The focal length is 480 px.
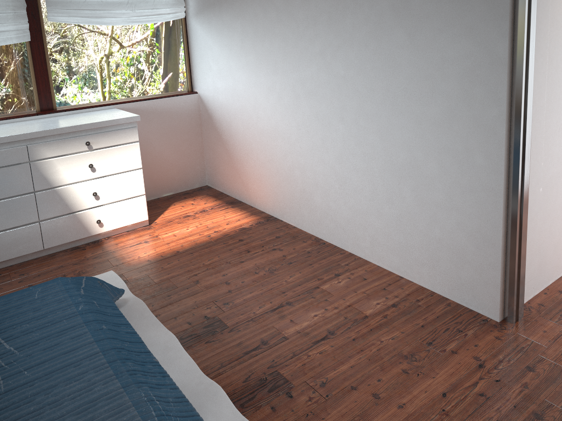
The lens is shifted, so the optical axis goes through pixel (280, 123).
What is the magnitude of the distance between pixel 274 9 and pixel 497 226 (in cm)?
200

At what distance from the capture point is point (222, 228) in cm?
362

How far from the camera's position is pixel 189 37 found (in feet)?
14.7

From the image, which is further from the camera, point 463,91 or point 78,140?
point 78,140

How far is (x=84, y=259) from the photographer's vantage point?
10.7 ft

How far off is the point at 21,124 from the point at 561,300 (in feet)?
11.8

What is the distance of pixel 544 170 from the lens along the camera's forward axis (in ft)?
7.91

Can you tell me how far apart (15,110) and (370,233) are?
2846 millimetres

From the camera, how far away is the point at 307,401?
6.21ft

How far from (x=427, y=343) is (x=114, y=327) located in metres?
1.39

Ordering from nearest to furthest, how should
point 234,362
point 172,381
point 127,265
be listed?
point 172,381, point 234,362, point 127,265

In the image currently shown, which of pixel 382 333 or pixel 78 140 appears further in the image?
pixel 78 140

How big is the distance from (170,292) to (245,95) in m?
1.66

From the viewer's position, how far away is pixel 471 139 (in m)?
2.27

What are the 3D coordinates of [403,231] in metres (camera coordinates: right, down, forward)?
(0.69, 0.61, 2.72)

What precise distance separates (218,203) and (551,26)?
9.42ft

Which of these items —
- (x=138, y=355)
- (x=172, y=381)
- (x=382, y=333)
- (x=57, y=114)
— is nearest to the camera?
(x=172, y=381)

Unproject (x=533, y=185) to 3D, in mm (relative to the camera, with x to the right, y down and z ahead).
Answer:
(1240, 304, 2354)

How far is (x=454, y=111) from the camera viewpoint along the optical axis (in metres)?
2.33

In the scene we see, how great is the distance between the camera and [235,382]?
6.62 ft

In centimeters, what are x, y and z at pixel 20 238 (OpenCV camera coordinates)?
(-174, 77, 320)

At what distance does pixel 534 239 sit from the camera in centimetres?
243

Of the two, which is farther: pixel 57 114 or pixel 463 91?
pixel 57 114
